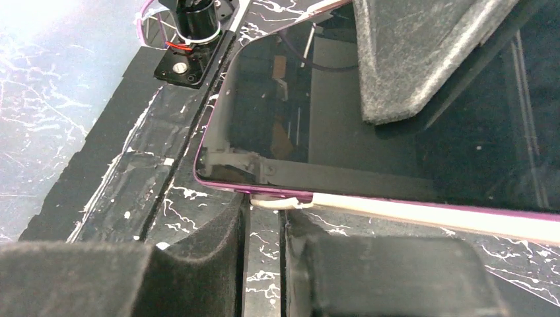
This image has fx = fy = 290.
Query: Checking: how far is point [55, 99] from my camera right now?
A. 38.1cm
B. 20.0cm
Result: A. 38.1cm
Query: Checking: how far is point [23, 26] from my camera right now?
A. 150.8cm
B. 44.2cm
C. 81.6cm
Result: B. 44.2cm
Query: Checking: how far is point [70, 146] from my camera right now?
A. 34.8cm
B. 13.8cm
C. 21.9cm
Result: A. 34.8cm
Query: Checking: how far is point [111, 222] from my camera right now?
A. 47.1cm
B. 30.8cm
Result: B. 30.8cm
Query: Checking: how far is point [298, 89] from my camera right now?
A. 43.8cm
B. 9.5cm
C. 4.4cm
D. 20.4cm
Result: B. 9.5cm
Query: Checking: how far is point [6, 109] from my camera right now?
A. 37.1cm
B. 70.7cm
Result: A. 37.1cm
